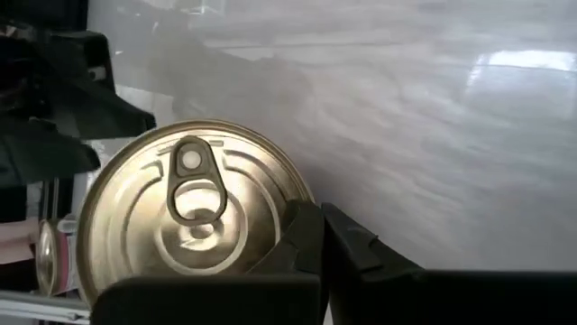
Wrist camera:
From where this photo was taken, how far away is the spot at <192, 207> in cm? A rough figure will do. 12 cm
Would you say the spot at <464, 70> sits under 7.4 cm away from the camera? (yes/no) no
In this picture, how far from the camera is the spot at <471, 51> in cm? A rough figure will do. 10 cm
Find the distance between the spot at <360, 198> and the spot at <464, 70>. Give it in cm. A rough figure will do. 6 cm
How much distance separates the camera from the spot at <360, 198> in cm? A rough figure will do. 13 cm
Please report the distance between the lens and the spot at <214, 211>. Give it in cm. A rough figure will do. 12 cm
